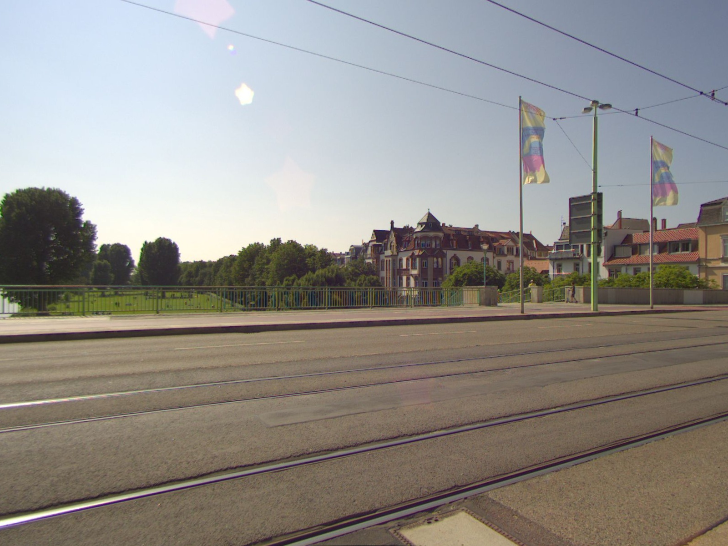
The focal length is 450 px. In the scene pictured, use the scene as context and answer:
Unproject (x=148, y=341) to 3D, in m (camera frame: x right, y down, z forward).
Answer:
(-5.15, 1.56, 10.75)

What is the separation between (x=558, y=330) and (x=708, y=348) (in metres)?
4.50

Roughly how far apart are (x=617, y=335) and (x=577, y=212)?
50.2 feet

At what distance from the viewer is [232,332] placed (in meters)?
12.4

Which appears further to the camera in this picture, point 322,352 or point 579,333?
point 579,333

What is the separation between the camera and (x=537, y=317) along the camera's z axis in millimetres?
18886

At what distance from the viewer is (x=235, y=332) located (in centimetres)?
1247

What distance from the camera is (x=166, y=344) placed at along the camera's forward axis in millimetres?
10076

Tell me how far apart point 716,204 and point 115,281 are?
59103 mm

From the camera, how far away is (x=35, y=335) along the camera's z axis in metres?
11.5

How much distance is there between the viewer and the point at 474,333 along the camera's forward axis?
488 inches

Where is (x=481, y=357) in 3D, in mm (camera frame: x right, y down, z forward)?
(2124, 1476, 8064)

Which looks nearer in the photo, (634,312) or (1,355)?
(1,355)

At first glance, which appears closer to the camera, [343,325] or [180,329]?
[180,329]

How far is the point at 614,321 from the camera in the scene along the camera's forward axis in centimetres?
1654

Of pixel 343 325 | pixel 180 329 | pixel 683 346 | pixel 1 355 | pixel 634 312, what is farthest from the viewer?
pixel 634 312

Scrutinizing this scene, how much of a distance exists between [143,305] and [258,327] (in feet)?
20.6

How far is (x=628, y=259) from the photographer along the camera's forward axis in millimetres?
59142

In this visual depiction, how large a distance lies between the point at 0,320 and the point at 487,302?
2120 cm

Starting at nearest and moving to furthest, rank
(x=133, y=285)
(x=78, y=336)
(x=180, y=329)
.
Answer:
(x=78, y=336)
(x=180, y=329)
(x=133, y=285)

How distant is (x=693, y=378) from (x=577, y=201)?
20485 millimetres

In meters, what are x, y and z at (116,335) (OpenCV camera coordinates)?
(-6.61, 1.60, 12.01)

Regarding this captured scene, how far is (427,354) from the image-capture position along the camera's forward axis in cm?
832
